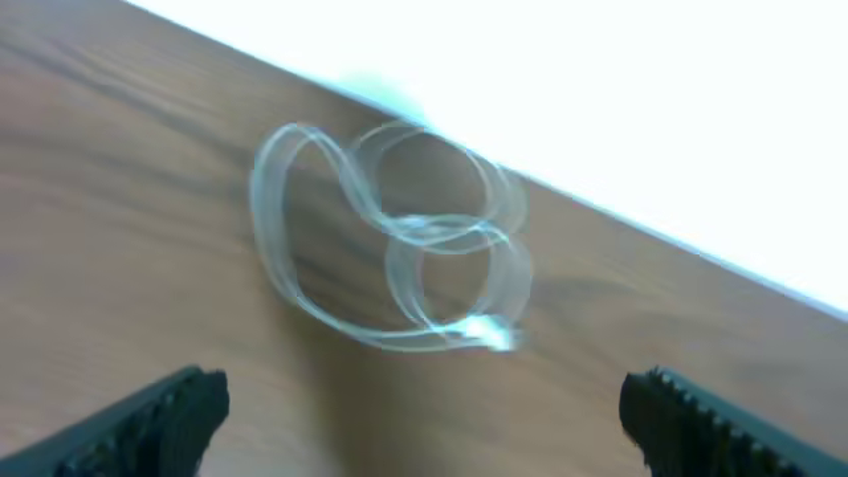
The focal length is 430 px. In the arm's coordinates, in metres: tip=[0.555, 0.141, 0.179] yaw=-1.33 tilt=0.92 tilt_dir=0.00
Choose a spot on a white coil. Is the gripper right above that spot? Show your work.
White coil: at (396, 245)
Going straight down, the gripper lands at: (330, 416)
Error right in the picture ≈ 0.034 m
Error up in the picture ≈ 0.115 m
Picture right, in the arm's axes = (cos(yaw), sin(yaw)) = (cos(-1.33), sin(-1.33)) = (0.238, -0.971)
Picture up, in the arm's axes = (-sin(yaw), cos(yaw)) = (0.971, 0.238)
Move = error right × picture right + error up × picture up = 0.034 × (0.238, -0.971) + 0.115 × (0.971, 0.238) = (0.120, -0.006) m
Target = tip + move = (0.555, 0.141) + (0.120, -0.006) = (0.675, 0.135) m
Length of the move = √(0.120² + (-0.006)²) = 0.120 m
Lined up (within 0.02 m)? 0.120 ≥ 0.02, so no
